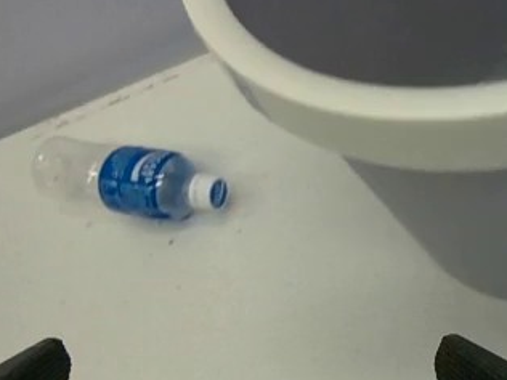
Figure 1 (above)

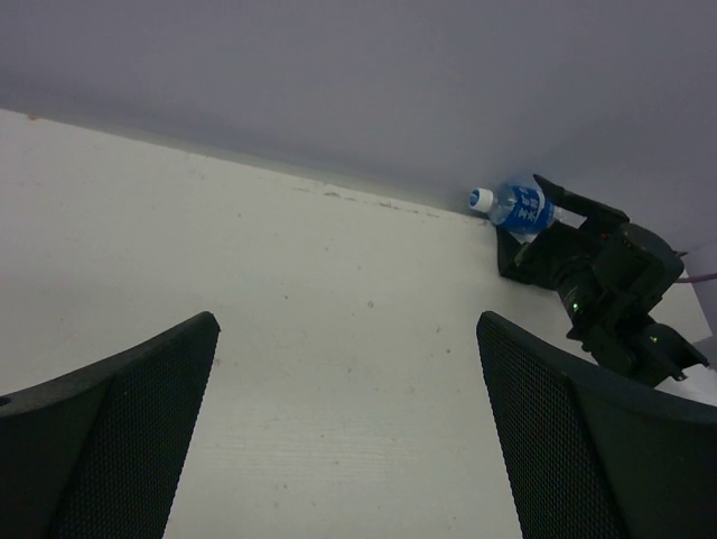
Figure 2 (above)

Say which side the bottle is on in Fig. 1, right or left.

Left.

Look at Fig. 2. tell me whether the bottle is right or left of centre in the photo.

Right.

